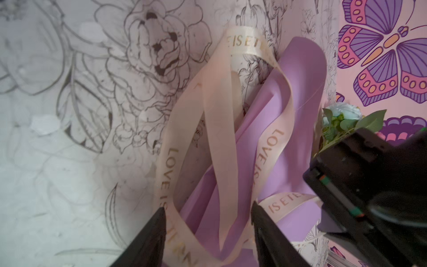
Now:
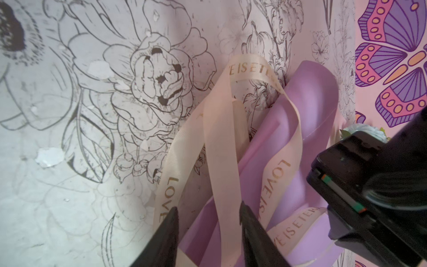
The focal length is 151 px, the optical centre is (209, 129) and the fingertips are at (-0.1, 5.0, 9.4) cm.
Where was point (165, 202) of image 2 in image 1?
[167, 171]
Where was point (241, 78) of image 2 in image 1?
[236, 51]
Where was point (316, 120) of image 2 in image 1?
[304, 96]
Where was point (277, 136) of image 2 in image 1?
[270, 110]
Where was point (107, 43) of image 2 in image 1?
[98, 3]
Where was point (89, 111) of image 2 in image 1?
[84, 77]
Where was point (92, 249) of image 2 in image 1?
[96, 218]
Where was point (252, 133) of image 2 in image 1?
[246, 108]
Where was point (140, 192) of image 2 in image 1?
[141, 163]
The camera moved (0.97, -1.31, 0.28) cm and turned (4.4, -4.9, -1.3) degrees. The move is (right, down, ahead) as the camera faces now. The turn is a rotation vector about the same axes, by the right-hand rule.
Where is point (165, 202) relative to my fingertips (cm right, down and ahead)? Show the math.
Match in image 1: (167, 171)
Lens distortion: small, but non-square pixels can throw off triangulation
Depth by eye ≈ 12.6 cm
Right of the camera ≈ -3.7 cm
Down from the camera ≈ 5.7 cm
Offset = (right, down, depth) - fingertips = (-3.7, 5.7, 12.6) - (-0.1, 5.0, 9.4) = (-3.6, 0.7, 3.2) cm
If I closed now, would that point be between the fingertips? no
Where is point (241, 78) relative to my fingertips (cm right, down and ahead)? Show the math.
Match in image 1: (236, 51)
Lens distortion: small, but non-square pixels can throw off triangulation
Depth by eye ≈ 16.3 cm
Right of the camera ≈ 3.5 cm
Down from the camera ≈ -5.2 cm
Offset = (right, down, depth) - fingertips = (3.5, -5.2, 16.3) - (-0.1, 5.0, 9.4) = (3.6, -10.2, 6.9) cm
If I closed now, would that point be between the fingertips? no
